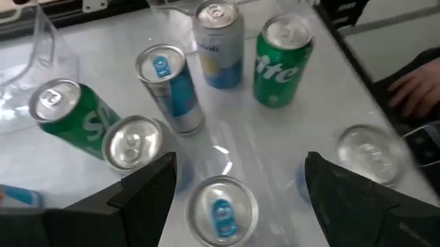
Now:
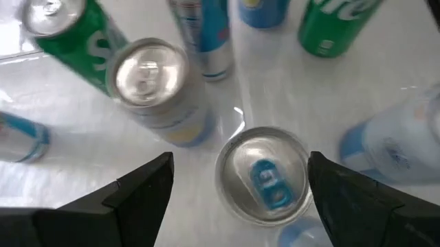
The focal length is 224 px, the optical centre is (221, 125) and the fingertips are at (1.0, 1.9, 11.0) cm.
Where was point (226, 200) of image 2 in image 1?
[193, 229]
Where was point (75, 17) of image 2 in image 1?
[74, 104]
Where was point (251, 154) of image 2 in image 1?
[212, 195]
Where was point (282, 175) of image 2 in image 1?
[233, 210]
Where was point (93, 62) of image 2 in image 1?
[87, 135]
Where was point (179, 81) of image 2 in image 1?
[158, 147]
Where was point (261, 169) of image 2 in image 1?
[218, 206]
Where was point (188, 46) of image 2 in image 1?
[164, 113]
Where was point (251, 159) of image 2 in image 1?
[212, 198]
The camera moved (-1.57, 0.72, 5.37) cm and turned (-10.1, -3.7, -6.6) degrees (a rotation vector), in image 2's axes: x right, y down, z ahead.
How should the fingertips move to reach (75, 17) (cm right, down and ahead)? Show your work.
Match in image 1: (74, 104)
Lens distortion: small
Without the rotation = (74, 104) rotated by (10.1, 3.7, 6.6) degrees = (94, 49)
Parallax in y = 49 - 17 = 32 px
Pixels from centre = 49 - 125 = -76 px
Depth = (focal length × move down - pixels from centre × move ahead) / parallax = (224 × 0.72 - (-76) × 5.37) / 32 = (161.28 - (-408.12)) / 32 = 569.4 / 32 = 17.8 cm
Right of the camera ≈ -11.8 cm
Down from the camera ≈ -8.8 cm
Offset = (right, down, depth) - fingertips = (-11.8, -8.8, 17.8) - (1.0, 1.9, 11.0) = (-12.8, -10.7, 6.8) cm
Between the fingers? no
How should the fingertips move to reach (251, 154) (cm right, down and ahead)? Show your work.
Match in image 1: (212, 195)
Lens distortion: small
Without the rotation = (212, 195) rotated by (10.1, 3.7, 6.6) degrees = (221, 153)
Parallax in x = 221 - 251 = -30 px
Pixels from centre = 221 - 221 = 0 px
Depth = (focal length × move right - pixels from centre × move ahead) / parallax = (224 × (-1.57) - 0 × 5.37) / (-30) = (-351.68 - 0) / (-30) = -351.68 / (-30) = 11.7 cm
Right of the camera = (x - centre x) × depth / focal length = (251 - 221) × 11.7 / 224 = 1.6 cm
Down from the camera = (y - centre y) × depth / focal length = (154 - 125) × 11.7 / 224 = 1.5 cm
Offset = (right, down, depth) - fingertips = (1.6, 1.5, 11.7) - (1.0, 1.9, 11.0) = (0.6, -0.4, 0.7) cm
Between the fingers? maybe
